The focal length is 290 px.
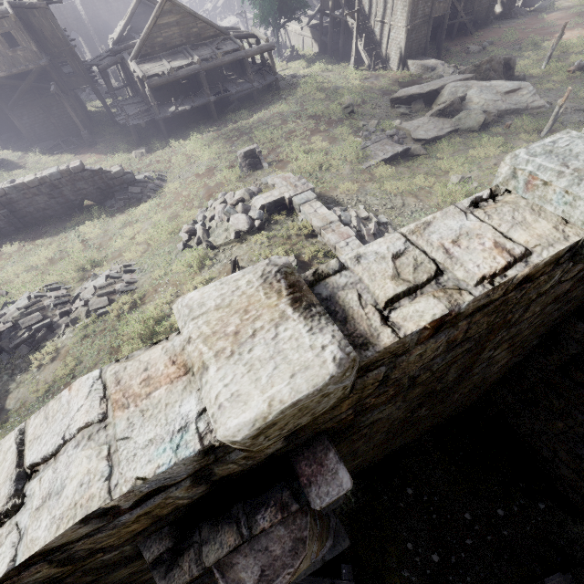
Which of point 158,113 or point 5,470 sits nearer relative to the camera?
point 5,470

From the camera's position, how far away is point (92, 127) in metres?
28.5

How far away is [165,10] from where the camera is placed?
2234 cm

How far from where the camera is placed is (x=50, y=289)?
13125 millimetres

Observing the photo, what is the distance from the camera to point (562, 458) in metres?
5.40

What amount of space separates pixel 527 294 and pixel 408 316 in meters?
1.18

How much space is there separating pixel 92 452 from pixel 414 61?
124 ft

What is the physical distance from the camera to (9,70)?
872 inches

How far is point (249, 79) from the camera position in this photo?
85.6 feet

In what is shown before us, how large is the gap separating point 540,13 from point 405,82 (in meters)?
30.8

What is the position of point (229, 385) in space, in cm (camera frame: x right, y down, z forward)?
(-25, 37, 117)

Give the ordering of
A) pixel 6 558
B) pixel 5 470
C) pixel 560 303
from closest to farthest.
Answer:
pixel 6 558 < pixel 5 470 < pixel 560 303

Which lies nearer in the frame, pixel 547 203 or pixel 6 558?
pixel 6 558

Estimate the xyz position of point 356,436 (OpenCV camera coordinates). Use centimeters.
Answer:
(62, 140, 282)

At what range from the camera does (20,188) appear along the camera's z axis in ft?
53.7

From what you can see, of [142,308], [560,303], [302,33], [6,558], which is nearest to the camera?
[6,558]

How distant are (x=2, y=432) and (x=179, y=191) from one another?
1396 centimetres

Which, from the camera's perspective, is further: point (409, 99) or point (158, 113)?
point (158, 113)

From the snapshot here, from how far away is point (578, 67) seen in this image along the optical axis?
76.4 feet

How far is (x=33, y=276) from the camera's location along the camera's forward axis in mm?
14094

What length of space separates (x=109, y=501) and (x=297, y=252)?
393 inches

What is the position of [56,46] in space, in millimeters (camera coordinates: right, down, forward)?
(-19501, -20255, 24141)

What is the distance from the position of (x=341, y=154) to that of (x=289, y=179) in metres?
5.52
